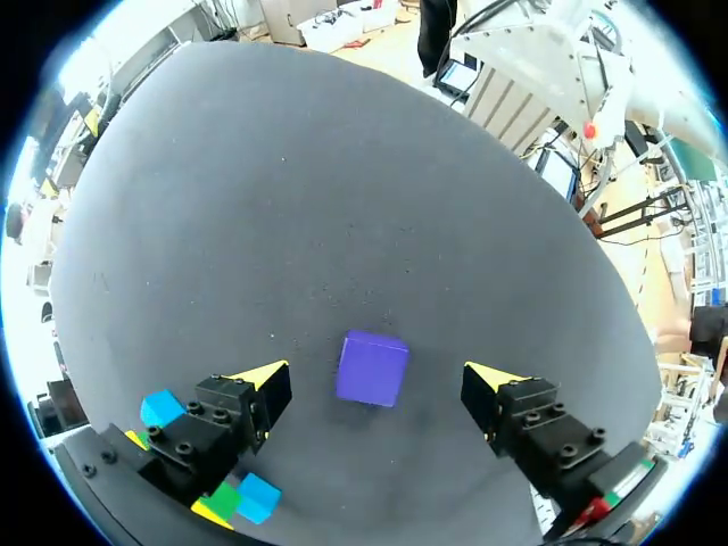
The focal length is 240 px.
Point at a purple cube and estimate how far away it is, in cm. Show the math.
Pixel: (374, 366)
Edge pixels: (339, 362), (403, 375)
Apparent size = sqrt((403 - 339)^2 + (375 - 362)^2) = 65 px
Physical size ≈ 3.0 cm
Depth = focal length * physical size / apparent size = 240 * 3.0 / 65 = 11.1 cm
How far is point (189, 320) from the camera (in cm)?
13.6
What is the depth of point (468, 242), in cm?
14.3
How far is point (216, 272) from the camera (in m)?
0.139
